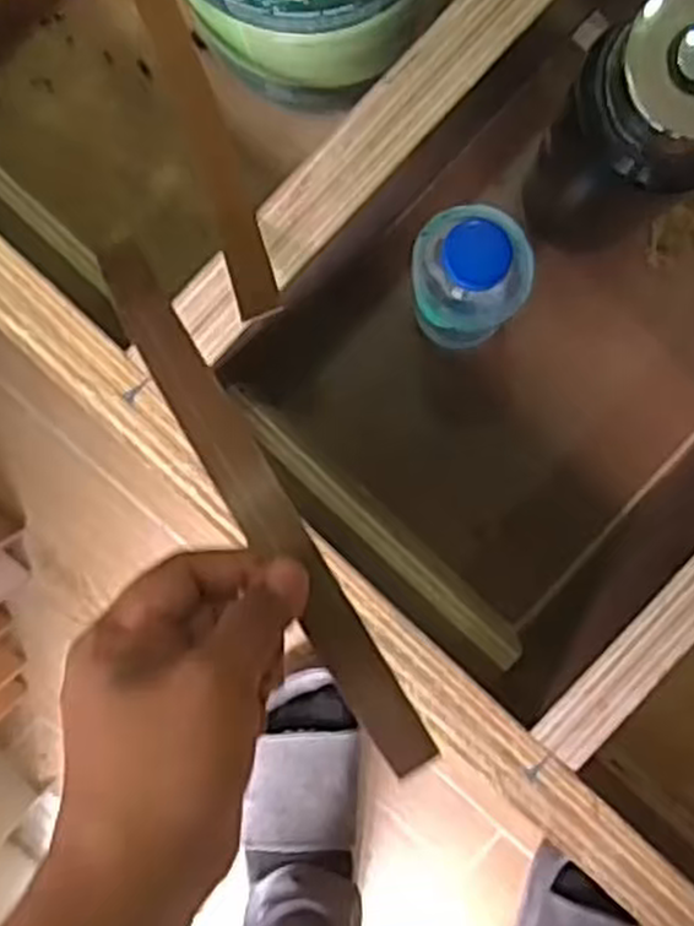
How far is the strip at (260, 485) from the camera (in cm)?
38.2
